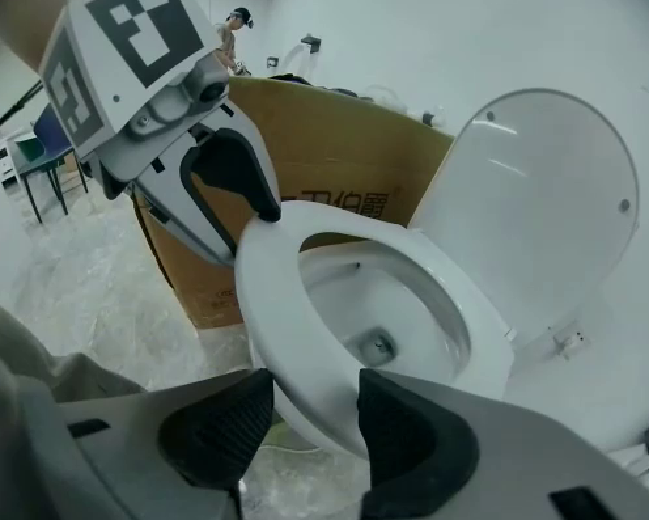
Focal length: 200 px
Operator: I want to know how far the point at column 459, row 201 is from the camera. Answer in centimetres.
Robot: about 35.2 centimetres
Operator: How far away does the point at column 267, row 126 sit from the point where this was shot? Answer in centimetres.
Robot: about 27.8 centimetres
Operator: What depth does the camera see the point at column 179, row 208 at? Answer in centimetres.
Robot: about 11.0 centimetres
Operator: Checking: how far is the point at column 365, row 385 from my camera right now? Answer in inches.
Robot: about 3.5 inches
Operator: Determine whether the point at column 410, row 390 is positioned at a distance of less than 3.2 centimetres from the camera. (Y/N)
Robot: N
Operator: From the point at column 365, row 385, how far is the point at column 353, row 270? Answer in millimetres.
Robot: about 346 millimetres
